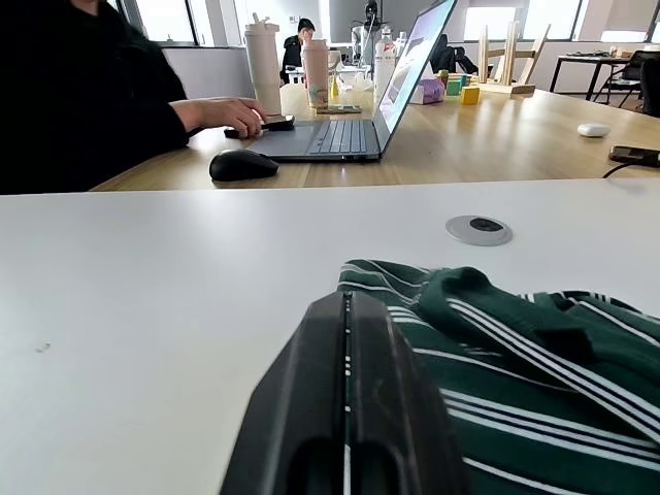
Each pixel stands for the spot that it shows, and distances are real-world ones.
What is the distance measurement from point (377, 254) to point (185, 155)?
46.4 centimetres

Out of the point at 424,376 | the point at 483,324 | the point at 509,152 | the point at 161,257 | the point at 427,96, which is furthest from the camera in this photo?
the point at 427,96

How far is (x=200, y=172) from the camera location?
1.537 feet

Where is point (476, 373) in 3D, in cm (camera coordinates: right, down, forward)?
(6.7, 5.1, 14.9)

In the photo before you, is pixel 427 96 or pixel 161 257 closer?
pixel 161 257

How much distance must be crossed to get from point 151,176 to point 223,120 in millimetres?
214

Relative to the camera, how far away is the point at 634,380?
0.450 ft

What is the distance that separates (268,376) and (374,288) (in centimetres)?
13.5

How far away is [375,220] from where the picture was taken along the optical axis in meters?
0.29

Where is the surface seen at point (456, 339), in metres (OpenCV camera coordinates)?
(0.064, 0.038, 0.165)

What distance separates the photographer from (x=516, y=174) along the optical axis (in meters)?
0.40

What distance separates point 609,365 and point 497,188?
0.24m

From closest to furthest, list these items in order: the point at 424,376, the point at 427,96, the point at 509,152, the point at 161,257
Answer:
the point at 424,376 < the point at 161,257 < the point at 509,152 < the point at 427,96

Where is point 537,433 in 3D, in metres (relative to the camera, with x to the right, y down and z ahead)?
(0.071, 0.058, 0.109)

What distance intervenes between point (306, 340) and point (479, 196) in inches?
12.43

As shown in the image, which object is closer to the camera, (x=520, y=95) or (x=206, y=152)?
(x=206, y=152)

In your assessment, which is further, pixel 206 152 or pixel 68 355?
pixel 206 152

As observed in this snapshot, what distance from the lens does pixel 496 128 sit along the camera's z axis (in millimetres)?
594

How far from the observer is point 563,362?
0.478 feet

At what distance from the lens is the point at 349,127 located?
0.64 metres

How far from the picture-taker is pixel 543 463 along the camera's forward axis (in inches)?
4.09

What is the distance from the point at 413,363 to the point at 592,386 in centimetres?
12.5

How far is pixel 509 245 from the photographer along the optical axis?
0.836ft
